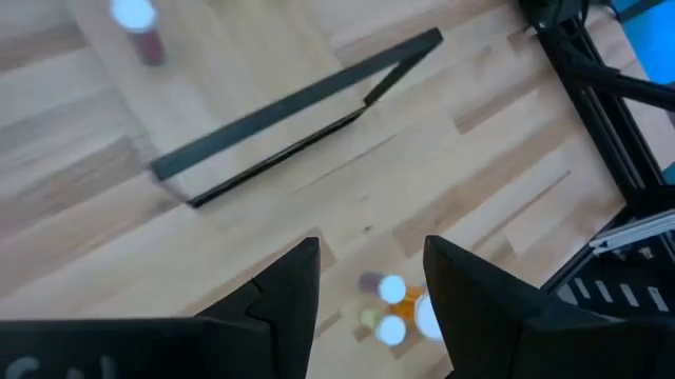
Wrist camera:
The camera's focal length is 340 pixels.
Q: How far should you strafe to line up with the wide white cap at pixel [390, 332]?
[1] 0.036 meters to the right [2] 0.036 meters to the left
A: 1
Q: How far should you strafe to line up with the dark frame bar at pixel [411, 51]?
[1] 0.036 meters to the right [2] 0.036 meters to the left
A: 1
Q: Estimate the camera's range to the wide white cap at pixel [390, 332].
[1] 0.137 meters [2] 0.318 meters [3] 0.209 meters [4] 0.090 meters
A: 2
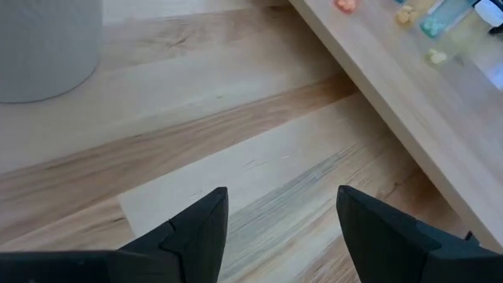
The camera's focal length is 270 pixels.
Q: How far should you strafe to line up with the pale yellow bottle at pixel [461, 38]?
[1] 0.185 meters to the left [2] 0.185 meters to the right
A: 2
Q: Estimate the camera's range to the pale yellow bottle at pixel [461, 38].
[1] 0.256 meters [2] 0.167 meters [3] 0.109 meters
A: 1
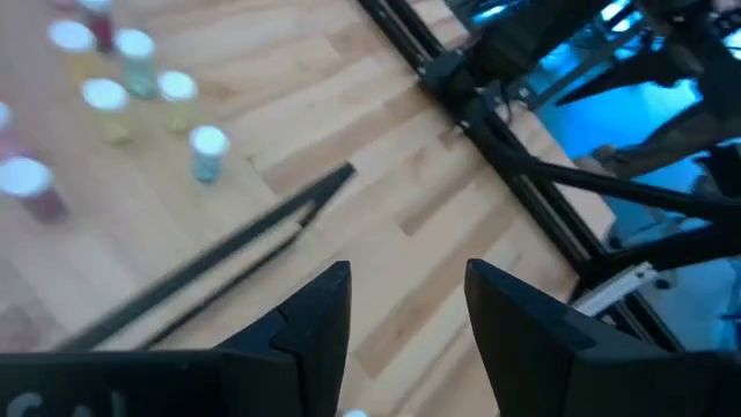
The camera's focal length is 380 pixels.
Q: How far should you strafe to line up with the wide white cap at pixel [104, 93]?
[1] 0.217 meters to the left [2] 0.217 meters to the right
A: 1
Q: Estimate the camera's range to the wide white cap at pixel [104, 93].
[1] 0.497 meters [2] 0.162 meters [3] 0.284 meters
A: 3
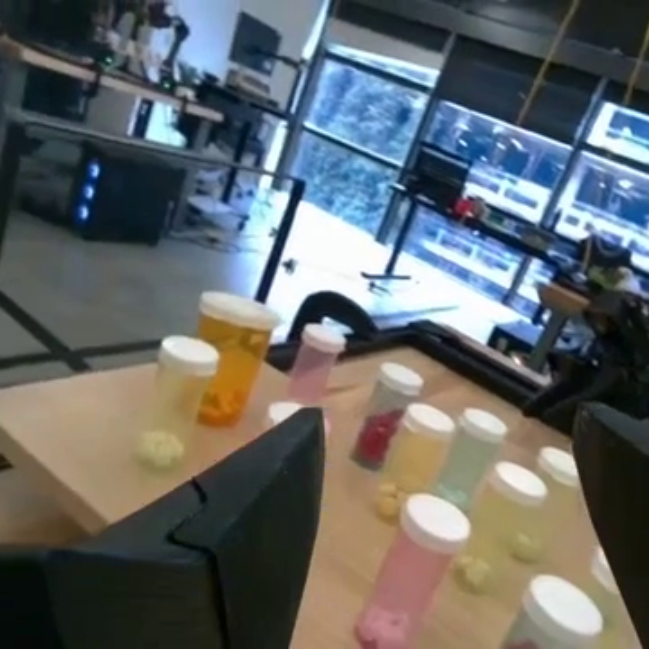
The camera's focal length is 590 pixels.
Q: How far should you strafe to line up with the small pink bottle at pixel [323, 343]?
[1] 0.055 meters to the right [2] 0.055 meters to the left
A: 2
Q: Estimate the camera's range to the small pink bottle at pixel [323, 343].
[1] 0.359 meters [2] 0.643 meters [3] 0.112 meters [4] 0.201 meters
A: 1
